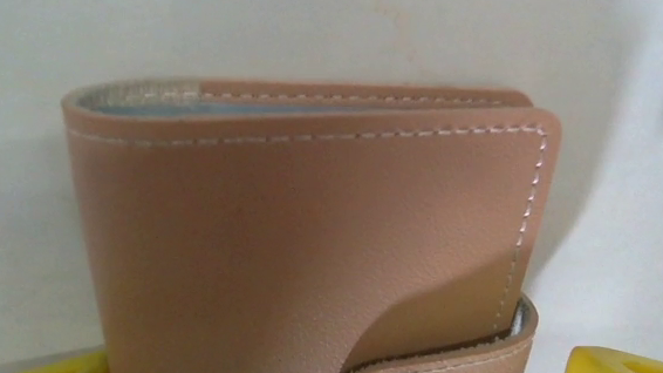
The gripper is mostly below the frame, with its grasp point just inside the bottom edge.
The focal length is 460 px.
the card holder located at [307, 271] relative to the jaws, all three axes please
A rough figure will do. Left: 1cm / up: 3cm / back: 1cm.
